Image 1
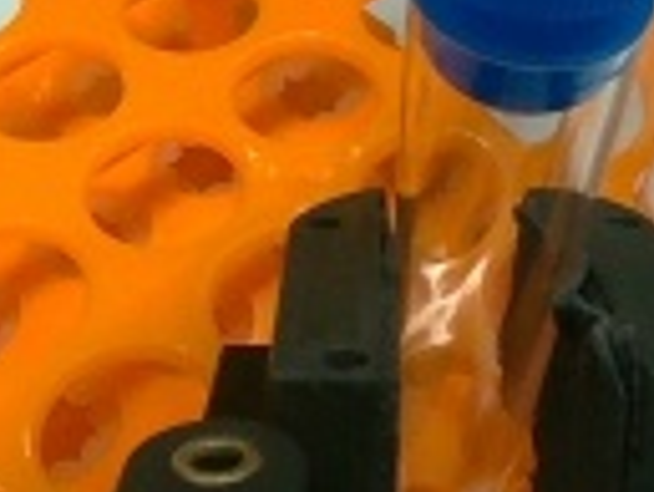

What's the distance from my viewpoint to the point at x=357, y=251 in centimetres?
Approximately 8.5 cm.

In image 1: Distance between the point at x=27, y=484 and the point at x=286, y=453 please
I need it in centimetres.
Around 4.5 cm, point to point.

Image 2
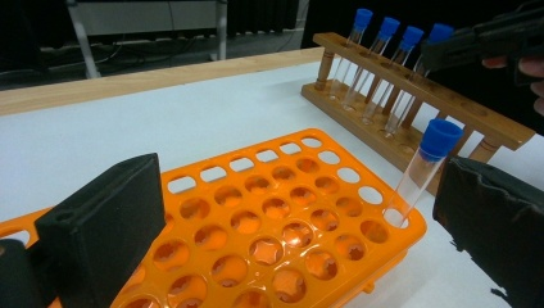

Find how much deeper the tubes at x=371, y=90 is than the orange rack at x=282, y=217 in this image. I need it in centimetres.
18.0 cm farther.

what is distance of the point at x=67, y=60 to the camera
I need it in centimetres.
That's 162.9 cm.

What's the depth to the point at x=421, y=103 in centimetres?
That's 31.5 cm.

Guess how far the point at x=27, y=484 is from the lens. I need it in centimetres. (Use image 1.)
The depth is 10.5 cm.

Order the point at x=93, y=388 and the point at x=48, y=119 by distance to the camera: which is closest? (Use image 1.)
It looks like the point at x=93, y=388 is nearer.

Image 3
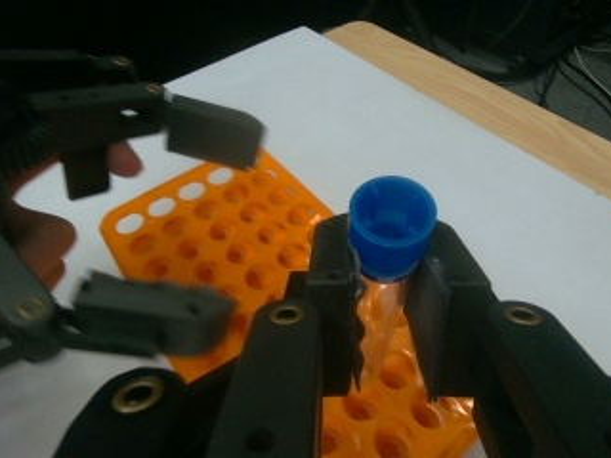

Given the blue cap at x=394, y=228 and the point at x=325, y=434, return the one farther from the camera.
Probably the point at x=325, y=434.

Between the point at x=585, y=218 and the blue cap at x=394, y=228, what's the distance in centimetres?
30.0 cm

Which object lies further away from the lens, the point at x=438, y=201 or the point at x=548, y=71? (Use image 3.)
The point at x=548, y=71 sits farther back.

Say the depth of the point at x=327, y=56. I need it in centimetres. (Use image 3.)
About 48.3 cm from the camera.

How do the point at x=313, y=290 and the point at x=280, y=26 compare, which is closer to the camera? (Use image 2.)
It's the point at x=313, y=290.

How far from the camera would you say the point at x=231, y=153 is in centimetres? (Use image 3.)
Roughly 18.8 cm from the viewpoint.

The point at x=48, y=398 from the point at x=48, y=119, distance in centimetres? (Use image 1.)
Around 4.5 cm, point to point.

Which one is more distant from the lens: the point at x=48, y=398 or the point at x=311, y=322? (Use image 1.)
The point at x=48, y=398 is farther.

